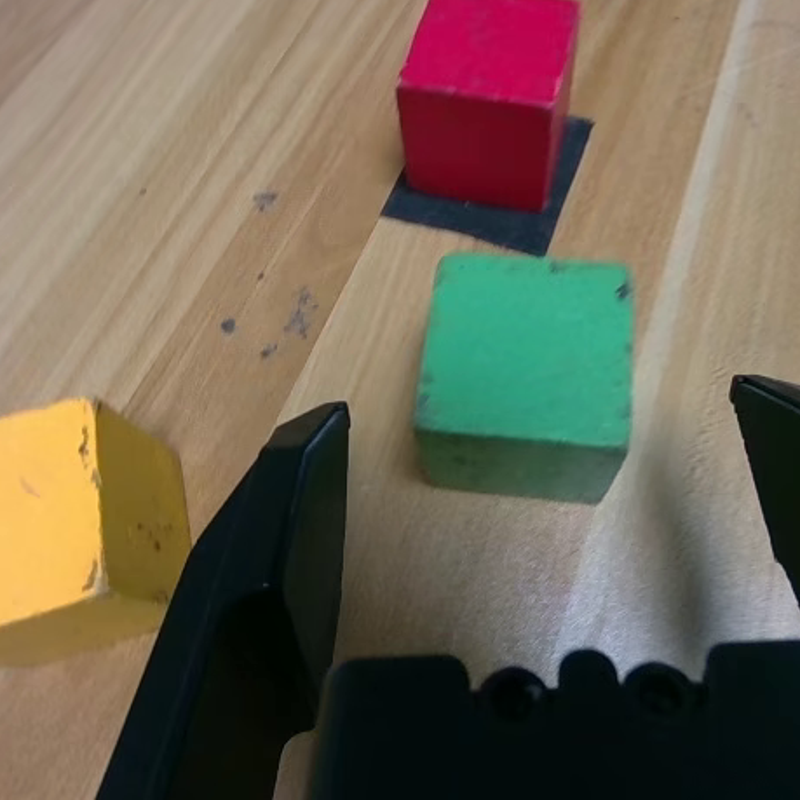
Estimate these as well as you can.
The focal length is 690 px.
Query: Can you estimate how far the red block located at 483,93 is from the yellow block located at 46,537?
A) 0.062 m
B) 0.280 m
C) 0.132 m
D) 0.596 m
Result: C)
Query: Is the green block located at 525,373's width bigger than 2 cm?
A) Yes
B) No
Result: A)
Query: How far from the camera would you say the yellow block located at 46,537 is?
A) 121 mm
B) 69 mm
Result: A)
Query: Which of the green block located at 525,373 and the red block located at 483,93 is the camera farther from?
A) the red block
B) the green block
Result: A)
